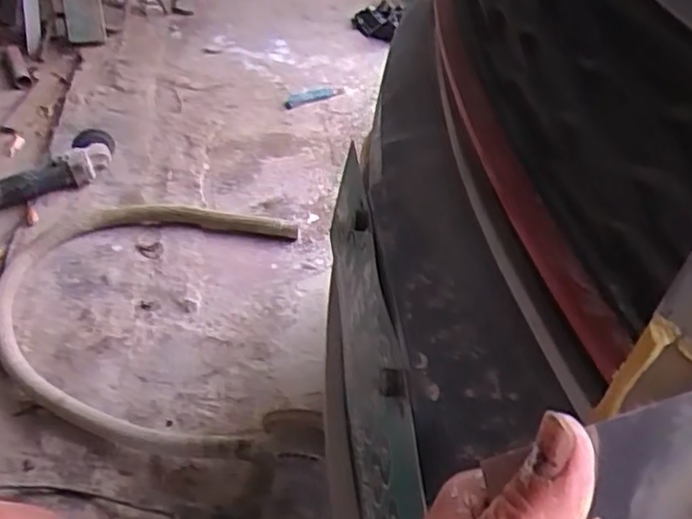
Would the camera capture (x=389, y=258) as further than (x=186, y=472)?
No

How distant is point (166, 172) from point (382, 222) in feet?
3.84

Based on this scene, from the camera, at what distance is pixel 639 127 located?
34.7cm

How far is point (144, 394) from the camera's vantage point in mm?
1126

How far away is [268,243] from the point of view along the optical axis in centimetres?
144.6

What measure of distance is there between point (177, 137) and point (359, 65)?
67.1 cm

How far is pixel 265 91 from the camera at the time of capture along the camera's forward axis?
2.16 metres

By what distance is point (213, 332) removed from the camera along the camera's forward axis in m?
1.24

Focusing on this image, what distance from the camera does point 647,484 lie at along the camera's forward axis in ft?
0.65

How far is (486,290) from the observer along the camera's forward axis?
18.62 inches

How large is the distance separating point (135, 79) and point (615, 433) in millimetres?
2020

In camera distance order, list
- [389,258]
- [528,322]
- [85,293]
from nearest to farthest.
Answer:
[528,322], [389,258], [85,293]

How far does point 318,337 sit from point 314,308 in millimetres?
57

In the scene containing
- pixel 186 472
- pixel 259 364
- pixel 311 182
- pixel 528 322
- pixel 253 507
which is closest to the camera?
pixel 528 322

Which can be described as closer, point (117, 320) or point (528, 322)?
point (528, 322)

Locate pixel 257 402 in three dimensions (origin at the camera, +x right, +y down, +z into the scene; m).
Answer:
(-0.148, 0.240, 1.126)

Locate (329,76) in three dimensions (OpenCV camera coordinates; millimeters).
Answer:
(-54, -597, 2199)

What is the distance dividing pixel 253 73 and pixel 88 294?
1186 mm

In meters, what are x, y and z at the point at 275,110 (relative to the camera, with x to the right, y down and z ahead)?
(-0.211, -0.449, 2.025)

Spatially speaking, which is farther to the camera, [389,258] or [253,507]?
[253,507]

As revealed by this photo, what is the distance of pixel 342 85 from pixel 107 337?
1237mm

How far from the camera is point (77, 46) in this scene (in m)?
2.21

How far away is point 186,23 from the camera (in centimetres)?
272.6
